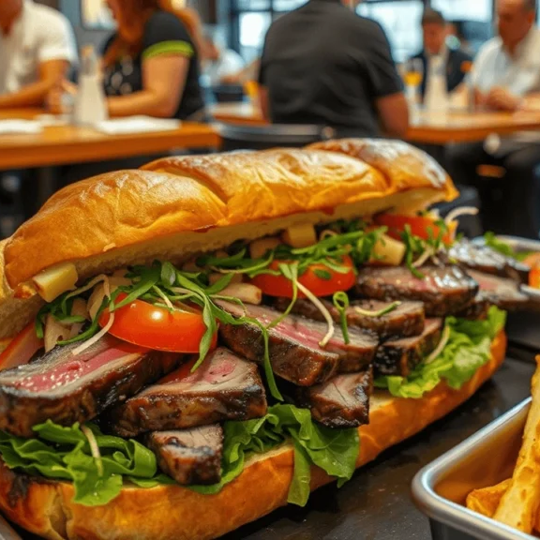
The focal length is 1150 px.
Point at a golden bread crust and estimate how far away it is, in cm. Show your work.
Location: (195, 505)
Opposite edges: (14, 521), (498, 367)
Apparent span = sqrt((498 - 14)^2 + (521 - 367)^2) = 508 px
Physical span ≈ 21.5 cm
Depth = focal length * physical span / apparent span = 1150 * 21.5 / 508 = 48.7 cm
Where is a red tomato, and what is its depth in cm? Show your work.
Location: (157, 326)
Opposite edges: (99, 315), (215, 338)
Apparent span = sqrt((215 - 99)^2 + (338 - 315)^2) = 118 px
Physical span ≈ 5.3 cm
Depth = focal length * physical span / apparent span = 1150 * 5.3 / 118 = 51.7 cm
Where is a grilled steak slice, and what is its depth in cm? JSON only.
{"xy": [69, 384], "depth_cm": 48.6}
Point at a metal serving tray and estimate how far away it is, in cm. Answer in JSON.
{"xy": [310, 521], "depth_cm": 51.9}
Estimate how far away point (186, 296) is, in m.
0.55
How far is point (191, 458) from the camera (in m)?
0.47
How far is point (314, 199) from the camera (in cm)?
64.8
